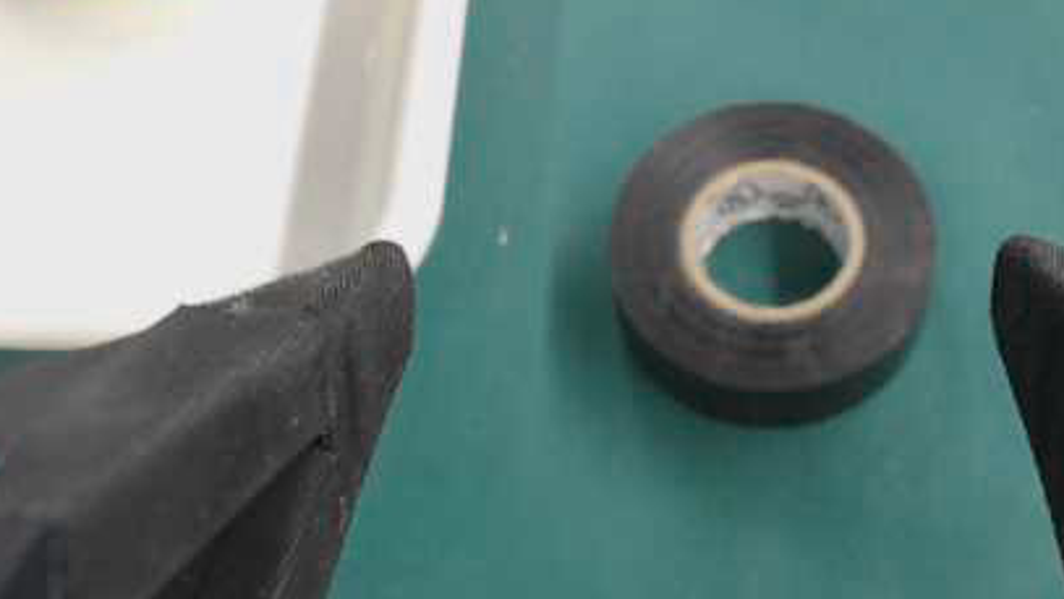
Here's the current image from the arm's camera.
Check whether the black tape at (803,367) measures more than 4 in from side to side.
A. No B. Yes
A
